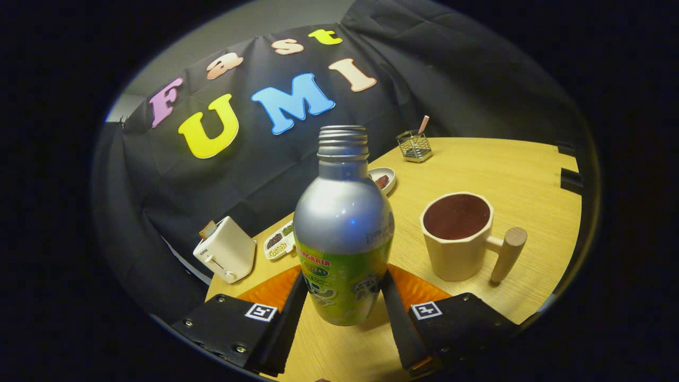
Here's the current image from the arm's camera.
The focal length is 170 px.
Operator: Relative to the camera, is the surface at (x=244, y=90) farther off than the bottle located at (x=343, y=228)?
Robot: yes
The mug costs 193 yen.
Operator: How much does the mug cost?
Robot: 193 yen
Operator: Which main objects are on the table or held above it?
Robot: bottle, mug, toaster, small dishes, wire holder
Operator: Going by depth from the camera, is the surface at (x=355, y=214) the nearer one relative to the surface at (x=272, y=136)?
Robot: yes
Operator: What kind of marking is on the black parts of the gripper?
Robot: black and white square tags
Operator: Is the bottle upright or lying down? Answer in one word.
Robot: upright
